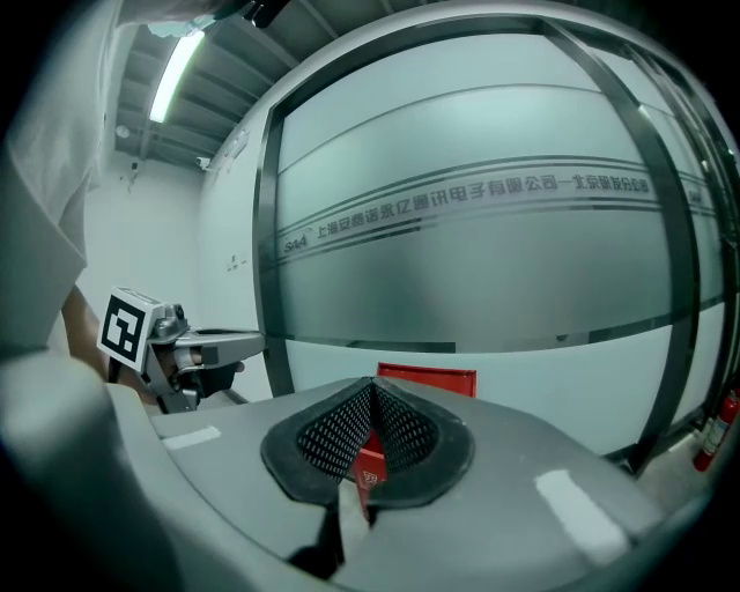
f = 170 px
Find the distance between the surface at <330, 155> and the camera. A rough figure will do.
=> The camera is 80 cm from the surface at <330, 155>.
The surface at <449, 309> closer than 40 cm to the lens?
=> No
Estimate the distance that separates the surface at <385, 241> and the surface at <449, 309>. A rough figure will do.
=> Best guess: 36 cm.
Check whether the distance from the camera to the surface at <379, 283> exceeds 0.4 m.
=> Yes
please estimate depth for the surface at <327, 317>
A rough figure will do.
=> Roughly 87 cm from the viewpoint.
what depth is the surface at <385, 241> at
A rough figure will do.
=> Roughly 70 cm from the viewpoint.
